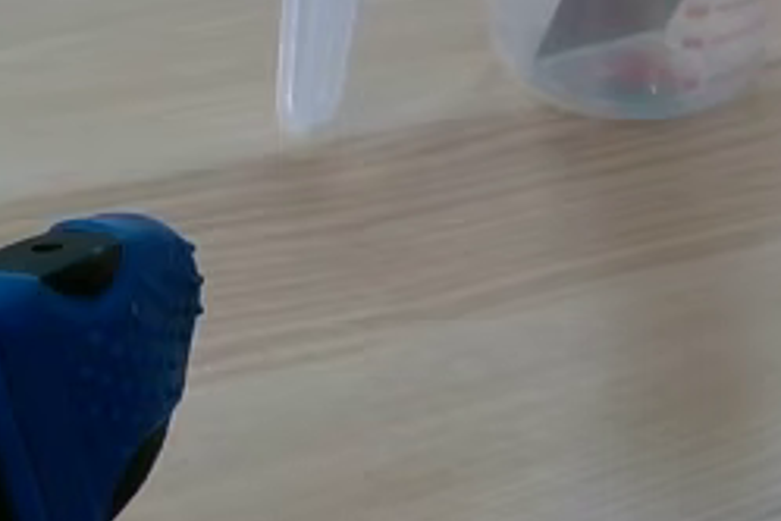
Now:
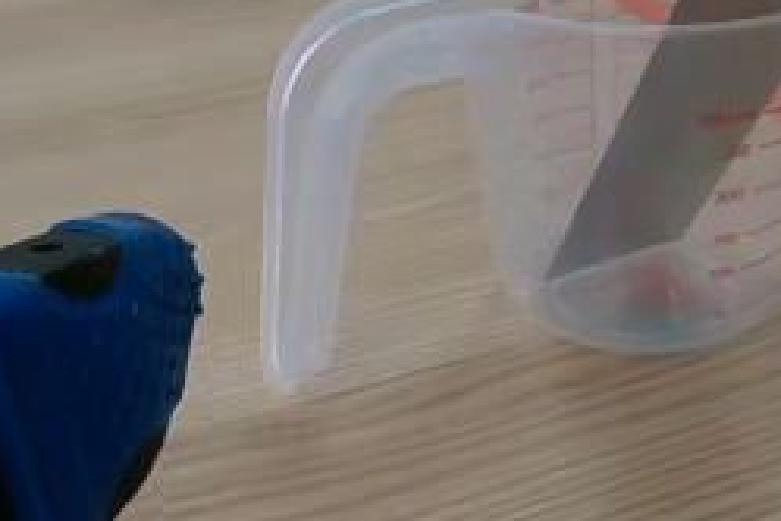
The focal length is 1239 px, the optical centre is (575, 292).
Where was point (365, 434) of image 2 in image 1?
[368, 174]
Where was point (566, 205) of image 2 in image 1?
out of view
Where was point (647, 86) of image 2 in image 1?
out of view
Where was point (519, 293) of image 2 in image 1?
[511, 60]
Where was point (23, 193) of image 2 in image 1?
out of view
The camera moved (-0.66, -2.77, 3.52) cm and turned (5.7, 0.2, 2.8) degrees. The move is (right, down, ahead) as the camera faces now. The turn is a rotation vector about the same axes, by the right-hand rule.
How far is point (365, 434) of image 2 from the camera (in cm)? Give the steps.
In image 1: (368, 174)
Lens distortion: small
Without the rotation = (368, 174) rotated by (-5.7, -0.2, -2.8) degrees = (362, 308)
Shift in y = 308 - 434 = -126 px
Pixels from centre = 308 - 292 = 16 px
Depth = (focal length · move down - pixels from centre · move ahead) / shift = (1239 · (-2.77) - 16 · 3.52) / (-126) = (-3432.03 - 56.32) / (-126) = -3488.35 / (-126) = 27.7 cm
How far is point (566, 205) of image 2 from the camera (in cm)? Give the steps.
In image 1: out of view, so can't triangulate
Depth ≈ 26.8 cm
